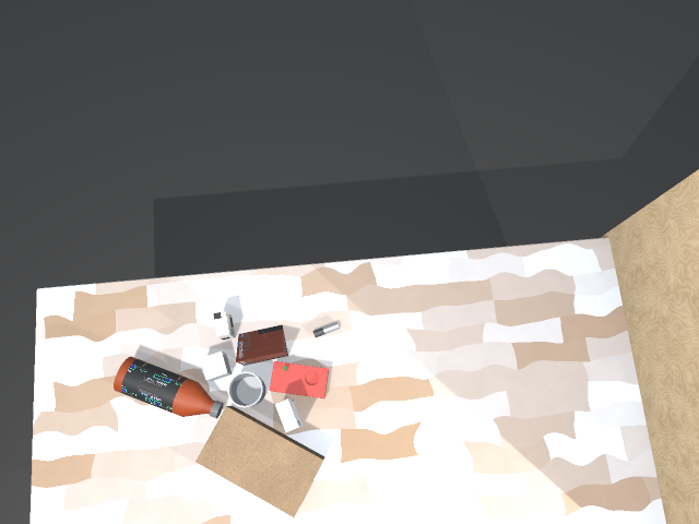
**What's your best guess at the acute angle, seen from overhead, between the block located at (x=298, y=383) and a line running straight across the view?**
8 deg

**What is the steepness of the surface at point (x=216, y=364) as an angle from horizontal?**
0 deg

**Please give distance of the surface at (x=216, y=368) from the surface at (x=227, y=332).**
3 inches

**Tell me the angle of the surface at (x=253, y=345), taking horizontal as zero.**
55 deg

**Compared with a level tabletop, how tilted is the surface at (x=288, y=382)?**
0 deg

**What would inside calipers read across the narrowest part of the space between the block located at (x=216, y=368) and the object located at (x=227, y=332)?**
1 inch

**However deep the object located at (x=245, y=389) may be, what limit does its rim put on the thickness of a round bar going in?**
2 inches

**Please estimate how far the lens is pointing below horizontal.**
76 deg

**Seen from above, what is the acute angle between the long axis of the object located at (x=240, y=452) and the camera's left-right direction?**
28 deg

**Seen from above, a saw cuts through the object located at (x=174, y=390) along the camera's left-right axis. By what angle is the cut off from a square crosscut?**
70 deg

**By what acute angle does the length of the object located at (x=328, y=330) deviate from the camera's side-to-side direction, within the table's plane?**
21 deg

